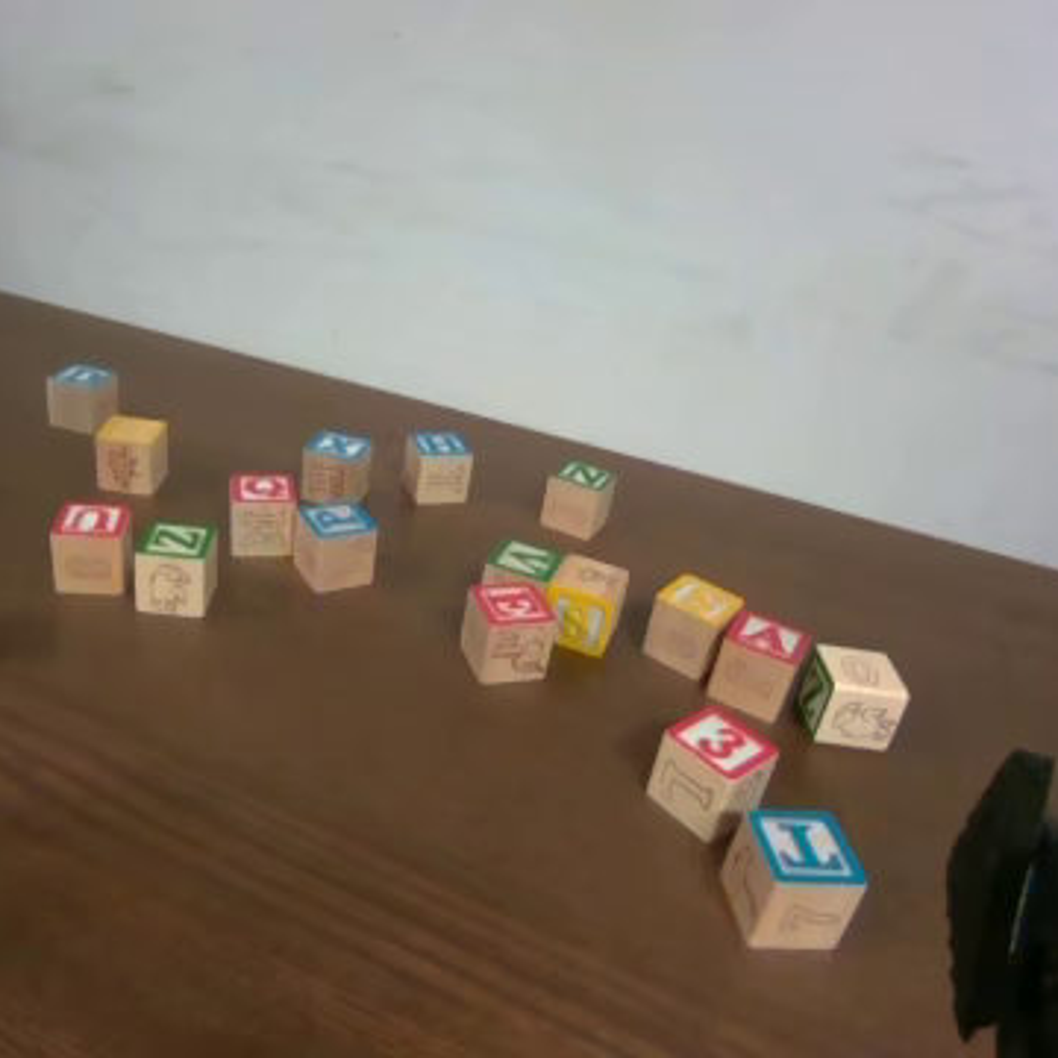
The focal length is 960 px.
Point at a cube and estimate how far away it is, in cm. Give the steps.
Position in the image: (792, 877)
Edges: (721, 878), (865, 878)
Span in the image = 865 − 721 = 144 px
Physical span ≈ 4.4 cm
Depth = focal length × physical span ÷ span in the image = 960 × 4.4 ÷ 144 = 29.3 cm
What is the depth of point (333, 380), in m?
0.688
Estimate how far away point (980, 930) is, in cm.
8.8
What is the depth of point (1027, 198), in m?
0.488
